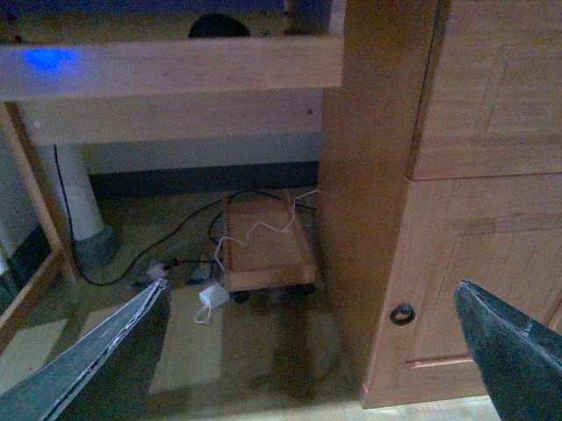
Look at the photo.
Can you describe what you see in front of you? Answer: I see the space beneath a wooden desk or bench, with cables and a white adapter on the floor near a small wheeled wooden board, a pale pipe on the left, and a wooden cabinet on the right.
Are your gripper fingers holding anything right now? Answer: No, nothing is between them.
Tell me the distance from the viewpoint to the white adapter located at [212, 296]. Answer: 97.8 centimetres
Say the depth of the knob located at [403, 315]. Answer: 56.2 centimetres
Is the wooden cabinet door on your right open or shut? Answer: Shut.
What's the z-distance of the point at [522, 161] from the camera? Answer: 42.8 centimetres
